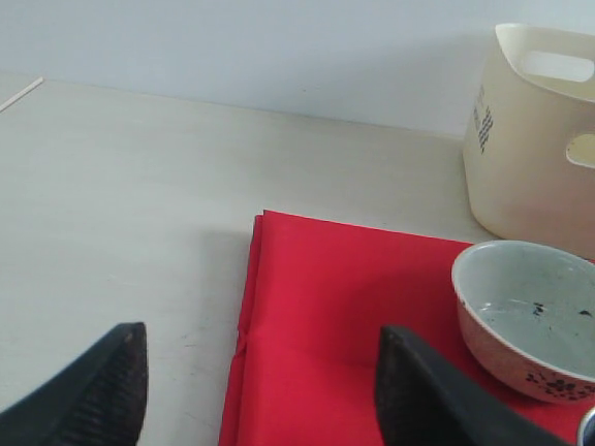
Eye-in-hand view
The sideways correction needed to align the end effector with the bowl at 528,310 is nineteen centimetres right.
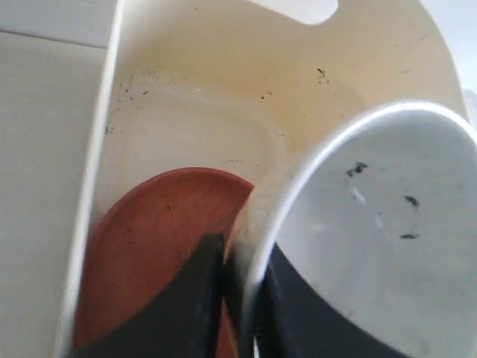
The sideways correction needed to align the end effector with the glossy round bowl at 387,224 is six centimetres right.
